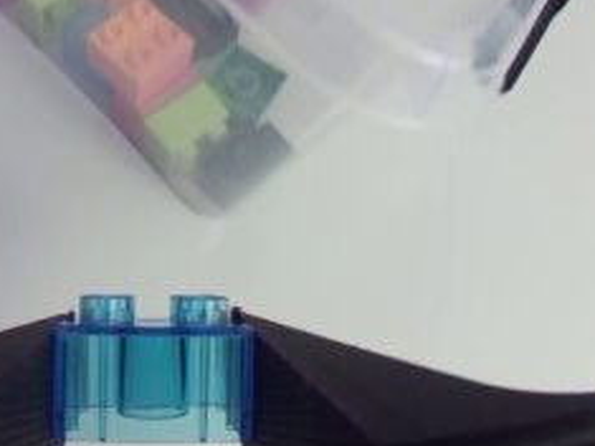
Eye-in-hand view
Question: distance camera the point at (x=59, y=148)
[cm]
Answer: About 24.4 cm from the camera.

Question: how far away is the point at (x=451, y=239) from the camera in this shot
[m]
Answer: Depth: 0.304 m.

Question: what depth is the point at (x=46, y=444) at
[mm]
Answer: It's about 78 mm away.

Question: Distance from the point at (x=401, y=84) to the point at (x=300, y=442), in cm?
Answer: Roughly 6.0 cm.

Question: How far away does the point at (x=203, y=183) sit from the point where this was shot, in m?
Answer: Close to 0.238 m.

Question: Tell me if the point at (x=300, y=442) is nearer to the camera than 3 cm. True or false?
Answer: false

